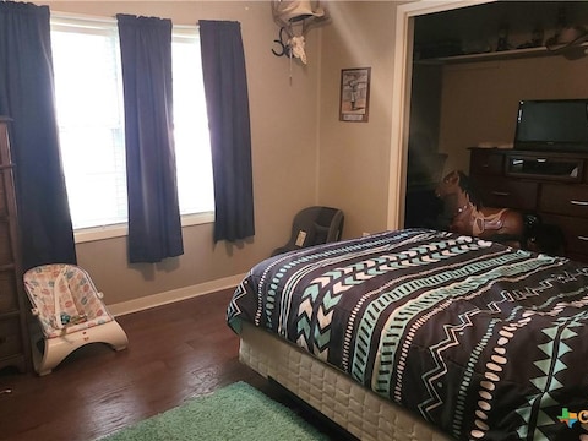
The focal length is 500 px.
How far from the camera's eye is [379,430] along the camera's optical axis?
1860 millimetres

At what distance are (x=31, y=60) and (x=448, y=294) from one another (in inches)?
99.6

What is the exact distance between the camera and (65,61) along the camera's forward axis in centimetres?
300

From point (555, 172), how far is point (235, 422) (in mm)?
3250

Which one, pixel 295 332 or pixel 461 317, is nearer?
pixel 461 317

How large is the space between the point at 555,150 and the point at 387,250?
231 cm

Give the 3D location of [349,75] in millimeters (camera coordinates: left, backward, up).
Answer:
(-443, -4037, 1164)

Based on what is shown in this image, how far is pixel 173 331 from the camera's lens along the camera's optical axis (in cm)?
321

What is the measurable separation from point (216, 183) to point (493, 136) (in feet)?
9.81

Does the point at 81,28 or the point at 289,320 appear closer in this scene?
the point at 289,320

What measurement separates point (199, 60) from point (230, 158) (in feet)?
2.43

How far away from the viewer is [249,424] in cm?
221

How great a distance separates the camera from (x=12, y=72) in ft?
8.81

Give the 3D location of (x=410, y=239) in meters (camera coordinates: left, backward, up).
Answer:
(-0.65, -2.83, -0.11)

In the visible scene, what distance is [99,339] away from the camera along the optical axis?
2.80 metres

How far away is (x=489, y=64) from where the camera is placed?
5016mm

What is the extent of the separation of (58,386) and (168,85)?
1989 mm

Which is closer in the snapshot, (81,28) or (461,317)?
(461,317)

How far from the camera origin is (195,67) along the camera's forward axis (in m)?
3.57

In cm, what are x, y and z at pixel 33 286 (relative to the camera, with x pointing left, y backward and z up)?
(147, -274, -37)

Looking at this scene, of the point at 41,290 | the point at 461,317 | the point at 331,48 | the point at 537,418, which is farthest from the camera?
the point at 331,48

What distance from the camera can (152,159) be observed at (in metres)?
3.31

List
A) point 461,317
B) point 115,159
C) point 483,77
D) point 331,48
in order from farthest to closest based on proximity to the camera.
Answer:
point 483,77 > point 331,48 > point 115,159 > point 461,317
